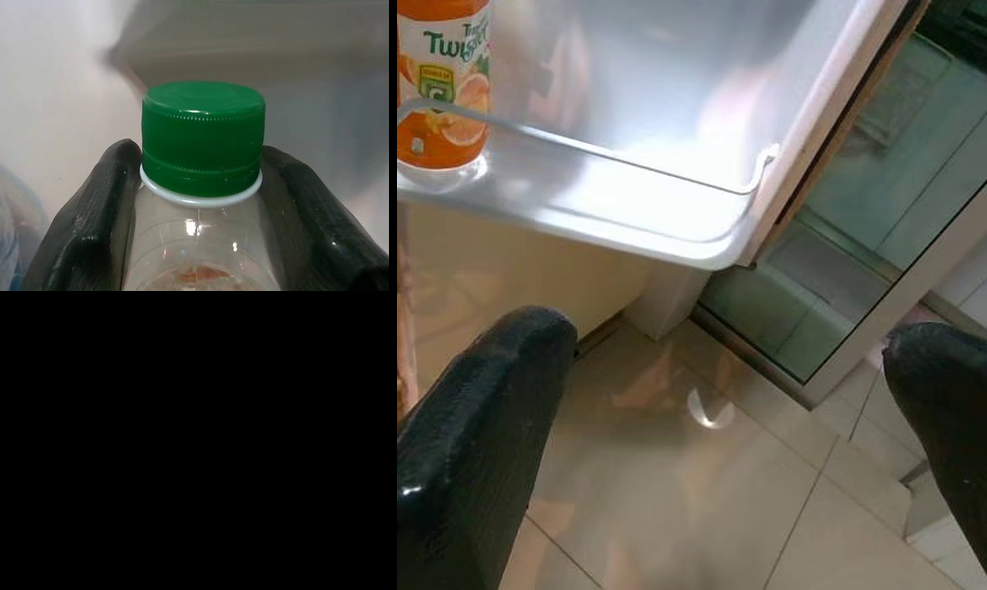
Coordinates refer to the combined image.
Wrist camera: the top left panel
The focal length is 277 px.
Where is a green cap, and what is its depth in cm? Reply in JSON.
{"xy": [203, 138], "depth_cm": 6.0}
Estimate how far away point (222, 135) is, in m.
0.06
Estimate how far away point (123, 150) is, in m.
0.08
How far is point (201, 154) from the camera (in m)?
0.06
